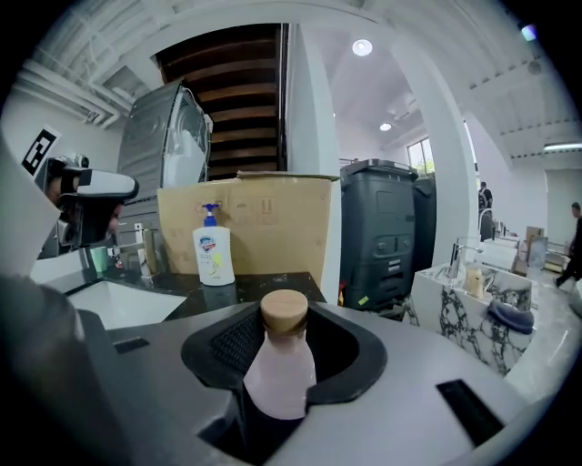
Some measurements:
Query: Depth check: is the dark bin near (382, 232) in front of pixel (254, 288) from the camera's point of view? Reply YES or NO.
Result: NO
